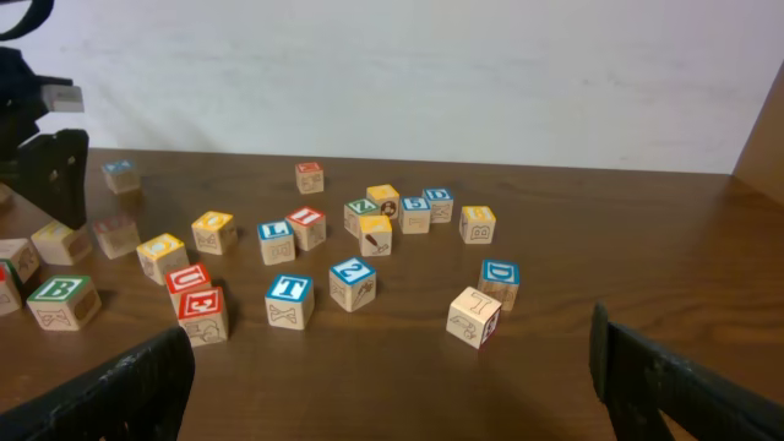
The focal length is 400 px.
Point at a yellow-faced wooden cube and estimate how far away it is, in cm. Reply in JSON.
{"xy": [162, 252], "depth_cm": 34.5}
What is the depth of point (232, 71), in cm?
55.7
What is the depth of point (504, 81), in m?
0.57
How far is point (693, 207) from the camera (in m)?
0.54
